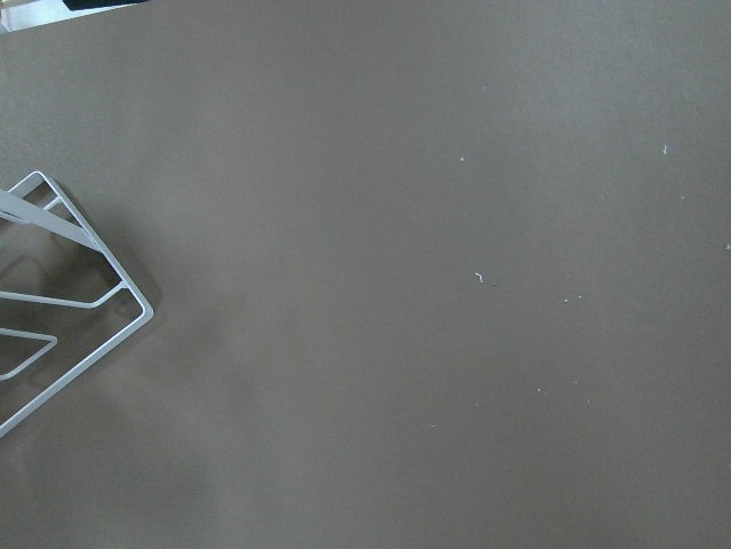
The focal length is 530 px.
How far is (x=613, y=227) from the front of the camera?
0.375 meters

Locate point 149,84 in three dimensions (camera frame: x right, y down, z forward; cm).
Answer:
(-16.2, -14.4, 39.6)

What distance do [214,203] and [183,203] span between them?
0.022 m

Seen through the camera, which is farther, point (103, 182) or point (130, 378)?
point (103, 182)

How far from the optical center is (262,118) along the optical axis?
39.1 centimetres

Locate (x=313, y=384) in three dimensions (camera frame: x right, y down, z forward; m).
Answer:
(-0.035, 0.072, 0.357)

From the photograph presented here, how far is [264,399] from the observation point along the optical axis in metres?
0.356

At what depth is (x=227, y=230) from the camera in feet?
1.234

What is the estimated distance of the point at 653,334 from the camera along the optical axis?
1.188 feet

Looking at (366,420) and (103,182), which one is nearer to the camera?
(366,420)

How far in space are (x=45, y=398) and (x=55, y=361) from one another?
2.5cm

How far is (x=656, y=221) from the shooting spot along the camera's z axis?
376 mm

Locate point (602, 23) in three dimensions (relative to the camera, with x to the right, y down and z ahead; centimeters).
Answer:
(18.0, -19.3, 40.3)

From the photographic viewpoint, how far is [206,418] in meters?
0.354

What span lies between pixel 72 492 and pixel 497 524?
0.908 ft

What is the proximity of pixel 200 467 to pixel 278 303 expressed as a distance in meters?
0.118

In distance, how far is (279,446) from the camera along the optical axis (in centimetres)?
35.0

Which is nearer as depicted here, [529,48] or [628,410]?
[628,410]

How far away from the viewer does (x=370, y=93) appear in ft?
1.293

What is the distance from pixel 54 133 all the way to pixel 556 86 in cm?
37.3

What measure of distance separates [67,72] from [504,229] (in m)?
0.344
